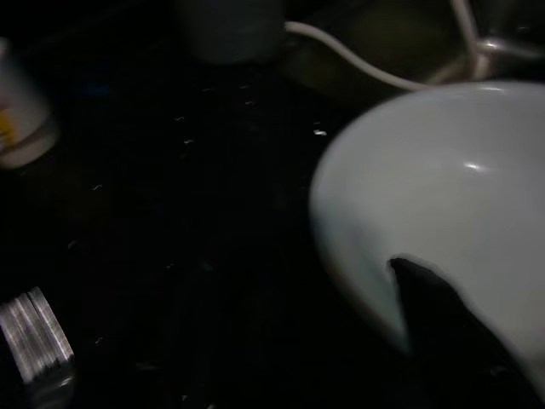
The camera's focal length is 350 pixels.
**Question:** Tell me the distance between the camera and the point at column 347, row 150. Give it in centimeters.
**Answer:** Approximately 18.3 centimeters

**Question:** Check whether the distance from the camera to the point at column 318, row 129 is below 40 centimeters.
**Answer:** Yes

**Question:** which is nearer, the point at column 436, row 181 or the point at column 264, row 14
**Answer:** The point at column 436, row 181

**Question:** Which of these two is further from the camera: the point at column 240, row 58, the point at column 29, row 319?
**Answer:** The point at column 240, row 58

